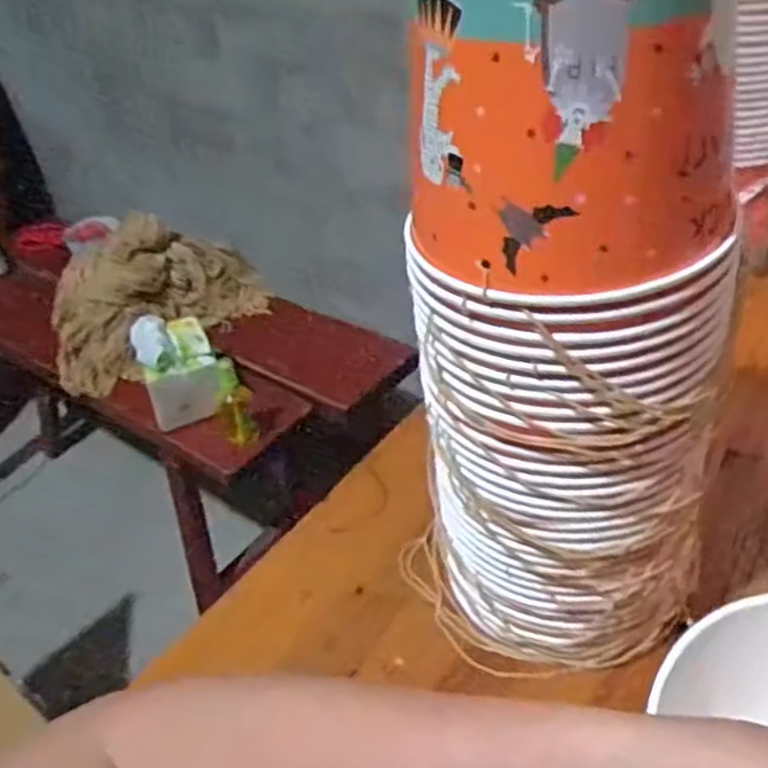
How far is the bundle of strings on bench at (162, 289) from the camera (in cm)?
120.4
